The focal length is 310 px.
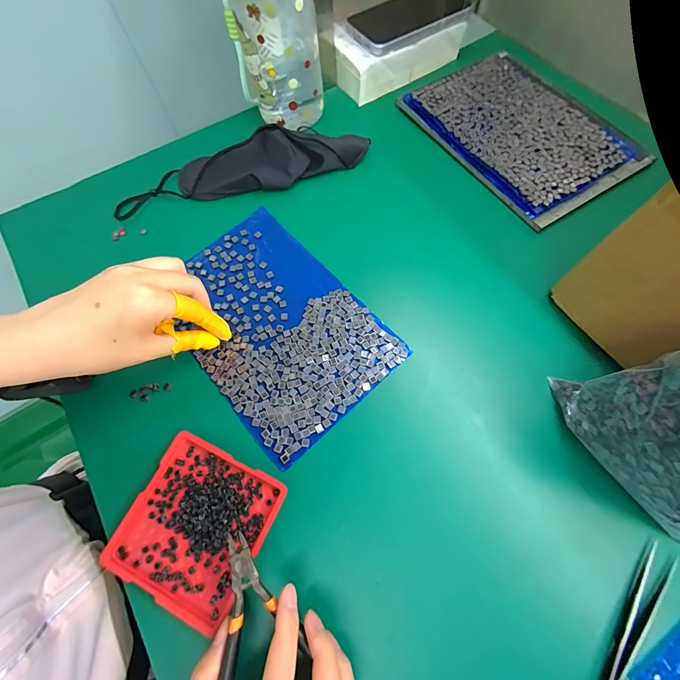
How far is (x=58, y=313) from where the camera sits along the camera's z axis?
19.8 centimetres

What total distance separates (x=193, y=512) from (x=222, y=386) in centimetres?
9.6

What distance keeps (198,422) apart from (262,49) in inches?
15.28

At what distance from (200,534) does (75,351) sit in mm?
153

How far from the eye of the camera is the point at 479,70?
0.408 m

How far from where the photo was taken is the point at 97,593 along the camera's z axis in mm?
248

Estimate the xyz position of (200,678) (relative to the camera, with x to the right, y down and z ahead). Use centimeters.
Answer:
(-7.9, 19.1, 17.8)

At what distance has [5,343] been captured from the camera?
192 millimetres

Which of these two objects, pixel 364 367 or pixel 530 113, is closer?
pixel 364 367

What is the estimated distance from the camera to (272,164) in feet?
1.151

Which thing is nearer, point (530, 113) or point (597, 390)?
point (597, 390)

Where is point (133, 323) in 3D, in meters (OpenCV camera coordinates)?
(-0.139, -0.011, 0.211)

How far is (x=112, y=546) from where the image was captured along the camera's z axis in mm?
227

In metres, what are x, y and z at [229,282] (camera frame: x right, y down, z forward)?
(-0.111, -0.058, 0.314)

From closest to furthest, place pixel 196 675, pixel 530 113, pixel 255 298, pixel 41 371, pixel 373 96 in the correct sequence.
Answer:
pixel 196 675 → pixel 41 371 → pixel 255 298 → pixel 530 113 → pixel 373 96

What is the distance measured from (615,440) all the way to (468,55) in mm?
506

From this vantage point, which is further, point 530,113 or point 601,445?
point 530,113

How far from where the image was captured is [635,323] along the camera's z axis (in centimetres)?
23.3

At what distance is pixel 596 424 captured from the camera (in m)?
0.219

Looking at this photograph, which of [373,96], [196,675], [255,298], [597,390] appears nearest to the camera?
[196,675]

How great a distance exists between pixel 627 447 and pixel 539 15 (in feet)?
1.762

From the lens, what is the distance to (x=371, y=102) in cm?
41.8

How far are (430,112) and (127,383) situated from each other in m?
0.447
